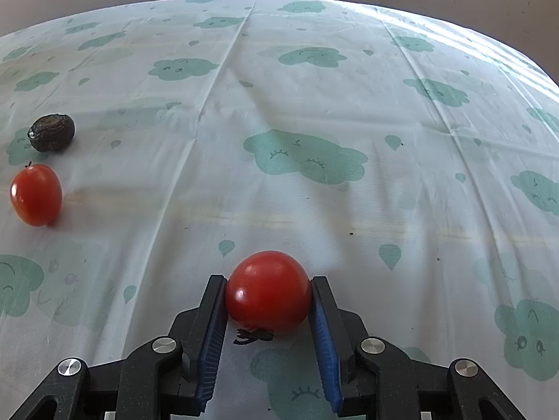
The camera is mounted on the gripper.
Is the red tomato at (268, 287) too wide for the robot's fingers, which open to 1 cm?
Yep
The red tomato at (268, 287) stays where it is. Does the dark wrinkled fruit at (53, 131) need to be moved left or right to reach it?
right
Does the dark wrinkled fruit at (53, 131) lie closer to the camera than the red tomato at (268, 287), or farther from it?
farther
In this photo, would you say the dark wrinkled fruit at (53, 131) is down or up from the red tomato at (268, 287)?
up
